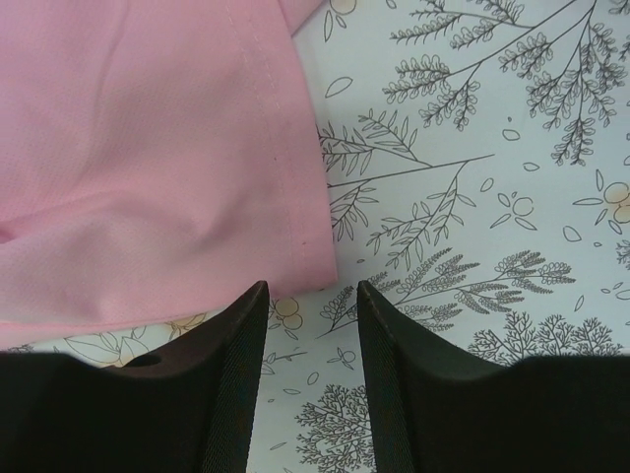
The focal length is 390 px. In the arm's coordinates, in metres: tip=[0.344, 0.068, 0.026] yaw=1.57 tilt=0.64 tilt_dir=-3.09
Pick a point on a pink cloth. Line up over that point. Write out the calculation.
Pink cloth: at (162, 179)
Spot straight below the gripper: (313, 277)
Offset right in the image ≈ -0.059 m
Offset up in the image ≈ 0.042 m
Image right, in the arm's axes = (cos(yaw), sin(yaw)) = (cos(1.57), sin(1.57)) = (0.001, 1.000)
Image up, in the arm's axes = (-sin(yaw), cos(yaw)) = (-1.000, 0.001)
Move = offset right × image right + offset up × image up = -0.059 × (0.001, 1.000) + 0.042 × (-1.000, 0.001) = (-0.042, -0.059) m
Target = tip + move = (0.344, 0.068) + (-0.042, -0.059) = (0.302, 0.009) m
Distance to move = √((-0.042)² + (-0.059)²) = 0.072 m
Lined up already (within 0.02 m)? 0.072 ≥ 0.02, so no
